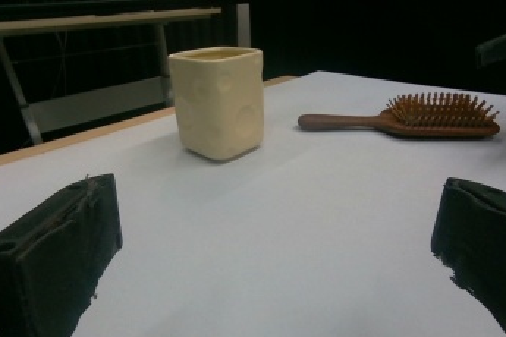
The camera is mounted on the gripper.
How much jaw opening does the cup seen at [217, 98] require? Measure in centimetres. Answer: 9.9 cm
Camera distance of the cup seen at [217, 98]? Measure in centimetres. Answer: 31.5 cm
